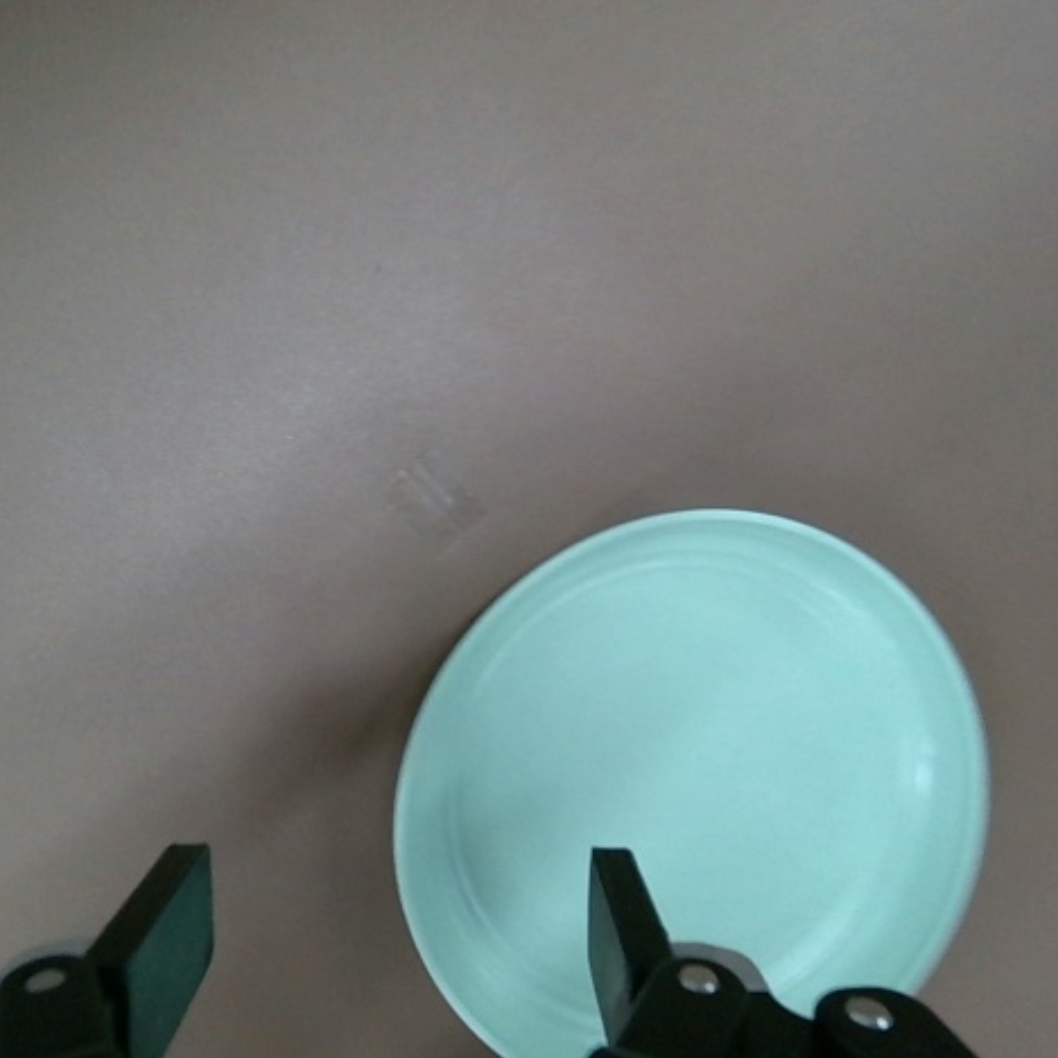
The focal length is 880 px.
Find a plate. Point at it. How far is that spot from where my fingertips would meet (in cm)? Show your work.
Where the fingertips would meet: pixel (399, 883), depth ≈ 16.4 cm
Plate: pixel (699, 767), depth ≈ 30.0 cm
Ahead = object depth − fingertip depth = 30.0 − 16.4 = 13.6 cm
Right of the fingertips ≈ 9.4 cm
Down from the fingertips ≈ 1.2 cm
Total distance = √(ahead² + right² + down²) = √(13.6² + 9.4² + 1.2²) = 16.6 cm
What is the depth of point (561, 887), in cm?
29.6
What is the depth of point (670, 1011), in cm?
10.4
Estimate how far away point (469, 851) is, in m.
0.287
